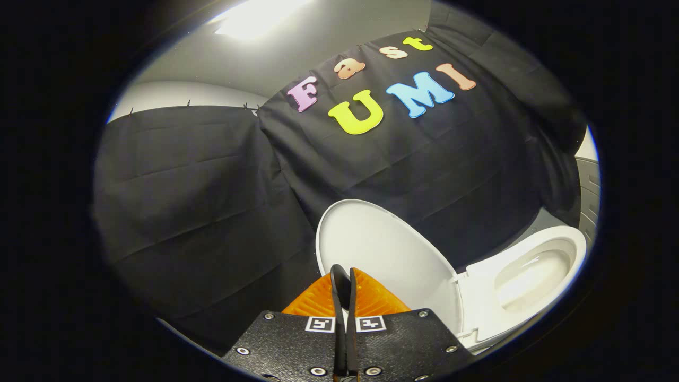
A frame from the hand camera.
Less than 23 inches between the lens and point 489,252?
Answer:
No
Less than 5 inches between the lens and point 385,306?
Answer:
Yes
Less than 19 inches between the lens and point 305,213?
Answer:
No
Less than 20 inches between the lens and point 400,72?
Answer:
No
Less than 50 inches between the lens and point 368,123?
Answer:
Yes
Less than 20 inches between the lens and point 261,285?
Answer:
No
